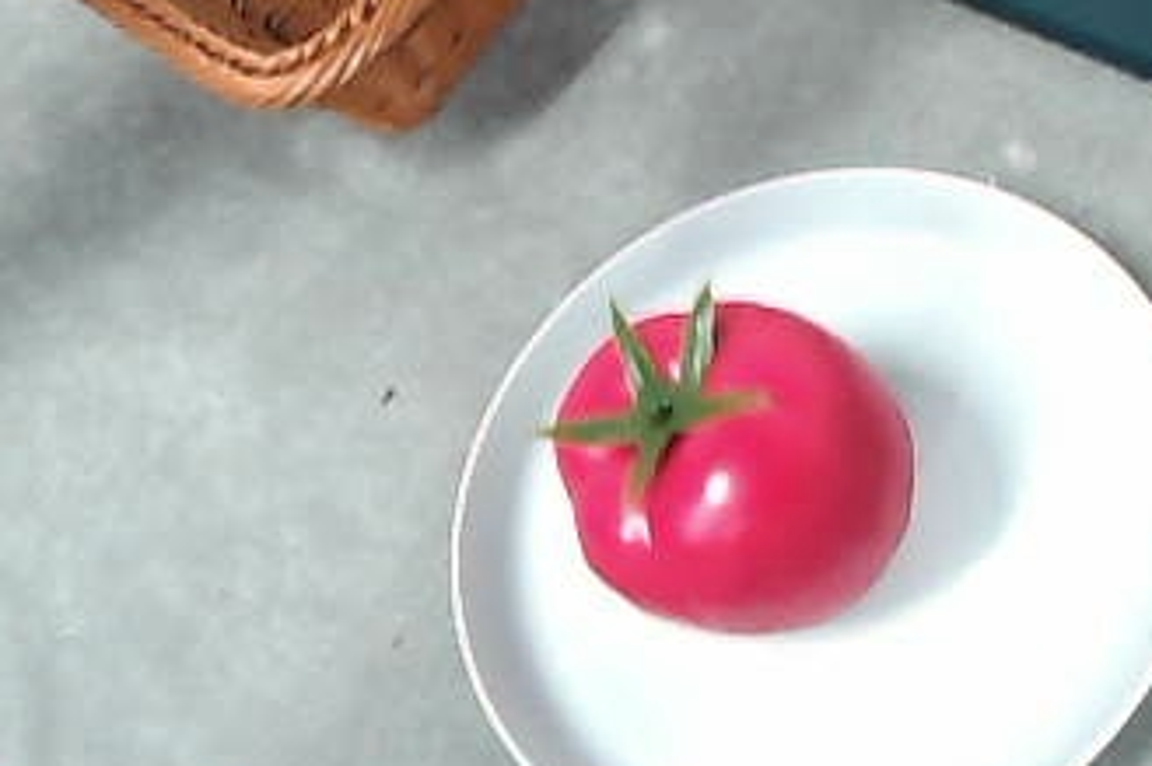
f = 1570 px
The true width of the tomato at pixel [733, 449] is 8.3 centimetres.
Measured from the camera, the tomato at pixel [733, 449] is 33.6 centimetres away.
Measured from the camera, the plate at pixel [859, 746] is 36.5 centimetres away.
